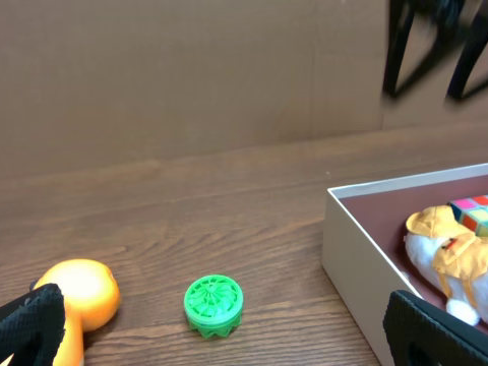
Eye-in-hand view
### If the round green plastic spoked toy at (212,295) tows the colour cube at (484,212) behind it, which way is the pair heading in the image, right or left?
left

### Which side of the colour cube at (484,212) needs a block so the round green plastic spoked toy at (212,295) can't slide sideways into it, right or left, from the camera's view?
left

